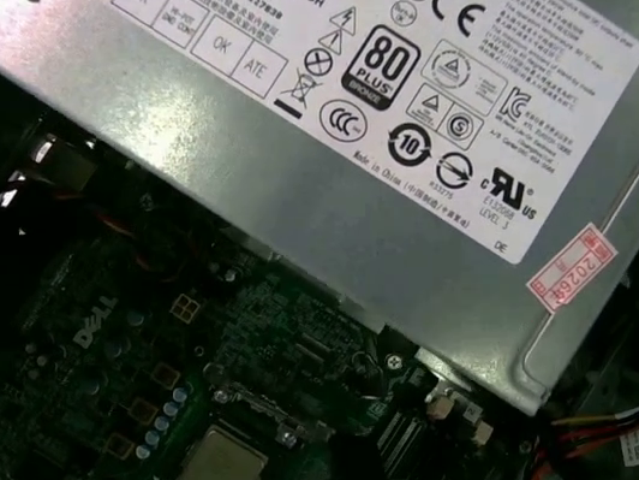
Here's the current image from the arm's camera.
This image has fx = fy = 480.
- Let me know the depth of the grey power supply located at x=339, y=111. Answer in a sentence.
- The depth of the grey power supply located at x=339, y=111 is 7.6 centimetres.
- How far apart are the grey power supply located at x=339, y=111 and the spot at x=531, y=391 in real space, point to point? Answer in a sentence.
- The Euclidean distance from the grey power supply located at x=339, y=111 to the spot at x=531, y=391 measures 5.5 centimetres.
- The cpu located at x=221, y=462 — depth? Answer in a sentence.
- The camera is separated from the cpu located at x=221, y=462 by 20.6 centimetres.
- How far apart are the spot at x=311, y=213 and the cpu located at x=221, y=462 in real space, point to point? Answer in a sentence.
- The distance separating the spot at x=311, y=213 and the cpu located at x=221, y=462 is roughly 17.1 centimetres.
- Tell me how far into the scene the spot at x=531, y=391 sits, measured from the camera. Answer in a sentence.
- Looking through the camera, the spot at x=531, y=391 is about 7.5 centimetres away.
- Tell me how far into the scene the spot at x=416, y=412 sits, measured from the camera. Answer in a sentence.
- Seen from the camera, the spot at x=416, y=412 lies at a depth of 21.0 centimetres.
